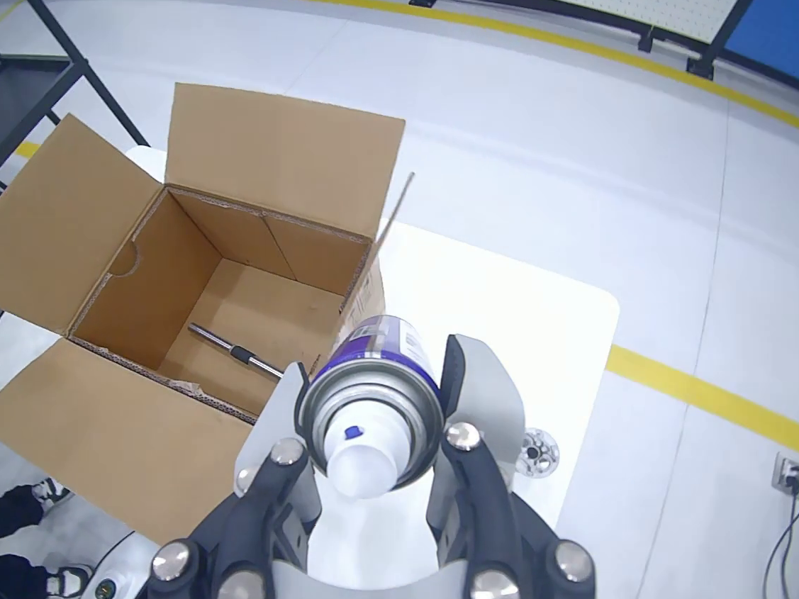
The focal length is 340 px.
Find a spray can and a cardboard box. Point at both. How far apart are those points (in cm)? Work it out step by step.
Spray can: at (384, 378), depth ≈ 9.8 cm
Cardboard box: at (255, 237), depth ≈ 47.5 cm
Offset in the image plane ≈ 24.1 cm
Depth offset = 47.5 - 9.8 = 37.7 cm
Total distance = √(offset in the image plane² + depth offset²) = √(24.1² + 37.7²) = 44.7 cm
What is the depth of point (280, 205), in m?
0.402
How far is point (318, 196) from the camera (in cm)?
38.8
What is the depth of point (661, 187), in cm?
131.5
